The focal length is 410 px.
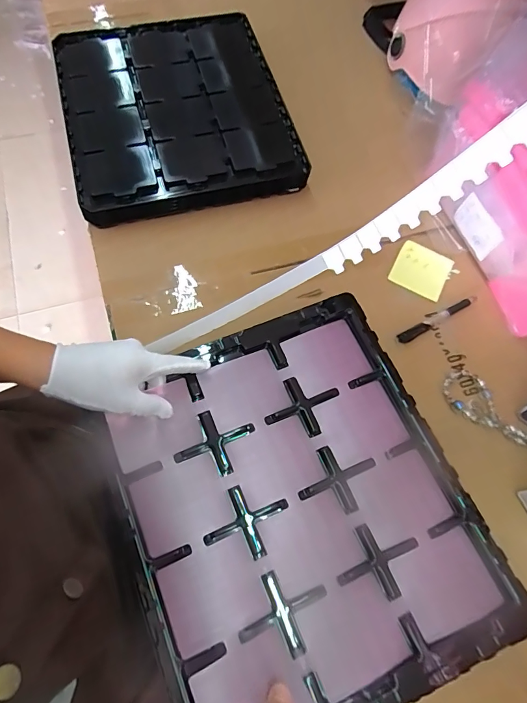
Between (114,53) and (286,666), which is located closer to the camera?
(286,666)

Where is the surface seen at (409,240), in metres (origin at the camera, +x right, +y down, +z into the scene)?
(0.216, -0.171, 0.636)

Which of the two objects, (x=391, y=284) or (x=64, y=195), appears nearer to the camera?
(x=391, y=284)

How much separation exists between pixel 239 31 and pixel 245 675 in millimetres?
909

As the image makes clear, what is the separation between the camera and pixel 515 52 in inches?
21.38

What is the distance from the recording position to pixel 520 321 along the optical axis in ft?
1.923

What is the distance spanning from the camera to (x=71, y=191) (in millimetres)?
1432

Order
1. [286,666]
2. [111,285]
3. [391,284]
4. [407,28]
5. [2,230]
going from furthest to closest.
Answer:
[2,230], [407,28], [391,284], [111,285], [286,666]

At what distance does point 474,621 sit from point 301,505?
0.594 feet

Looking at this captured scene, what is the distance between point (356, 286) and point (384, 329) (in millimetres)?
71

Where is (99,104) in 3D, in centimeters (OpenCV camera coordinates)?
(-25.9, -39.0, 59.6)

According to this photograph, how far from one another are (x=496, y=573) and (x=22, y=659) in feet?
1.356

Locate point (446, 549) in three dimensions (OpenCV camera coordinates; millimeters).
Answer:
(176, 193, 434)

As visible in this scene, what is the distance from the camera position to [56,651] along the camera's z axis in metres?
0.256

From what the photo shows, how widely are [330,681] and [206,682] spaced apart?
0.362 feet

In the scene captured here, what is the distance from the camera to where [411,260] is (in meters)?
0.626

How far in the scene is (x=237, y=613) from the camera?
379 mm

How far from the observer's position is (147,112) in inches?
24.28

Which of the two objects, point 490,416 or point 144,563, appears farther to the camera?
point 490,416

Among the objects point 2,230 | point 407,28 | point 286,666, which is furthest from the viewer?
point 2,230

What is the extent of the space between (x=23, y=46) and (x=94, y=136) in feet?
4.949

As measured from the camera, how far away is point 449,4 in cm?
65.8

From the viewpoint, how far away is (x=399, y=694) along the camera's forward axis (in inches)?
15.01
